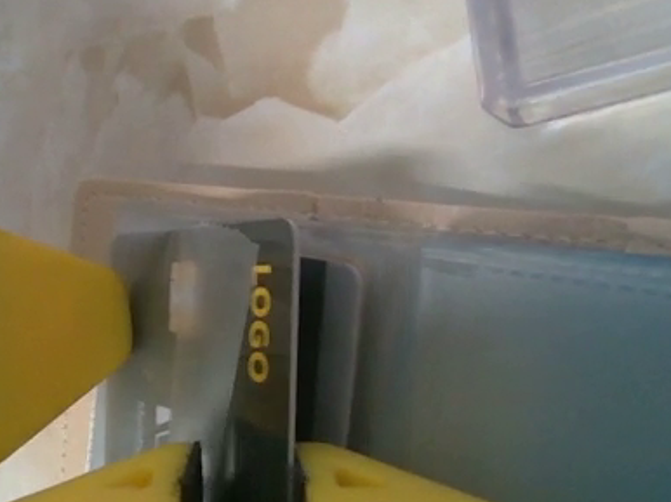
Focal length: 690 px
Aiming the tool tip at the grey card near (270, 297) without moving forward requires 0.003 metres to the right and 0.025 metres up.
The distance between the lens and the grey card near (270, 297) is 0.087 metres.
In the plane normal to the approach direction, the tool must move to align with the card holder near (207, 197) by 0.007 metres to the left and 0.020 metres up.
